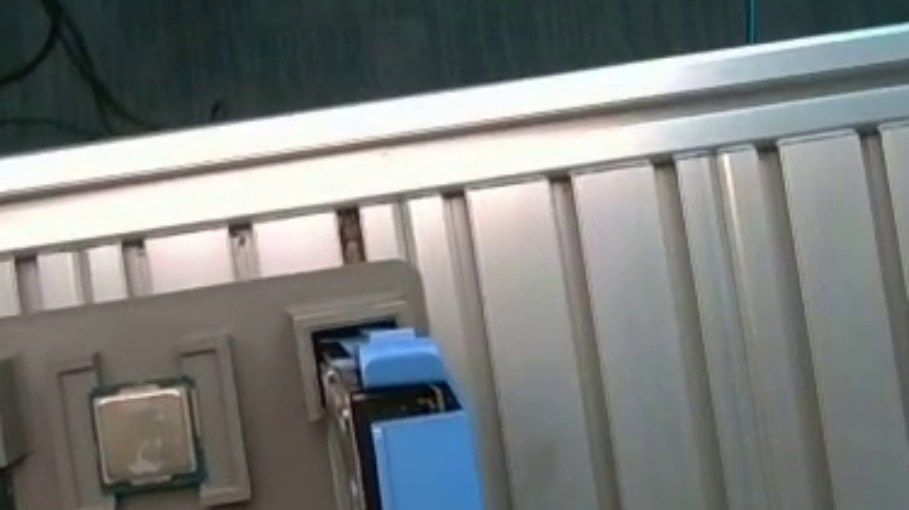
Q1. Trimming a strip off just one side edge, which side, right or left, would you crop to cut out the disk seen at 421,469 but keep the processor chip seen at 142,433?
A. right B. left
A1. A.

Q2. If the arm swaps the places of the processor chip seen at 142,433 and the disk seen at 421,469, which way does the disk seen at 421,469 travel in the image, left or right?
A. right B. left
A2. B.

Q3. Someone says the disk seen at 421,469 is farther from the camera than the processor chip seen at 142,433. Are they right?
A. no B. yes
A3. A.

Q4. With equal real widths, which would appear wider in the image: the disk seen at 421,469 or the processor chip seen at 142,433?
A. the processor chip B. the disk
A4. B.

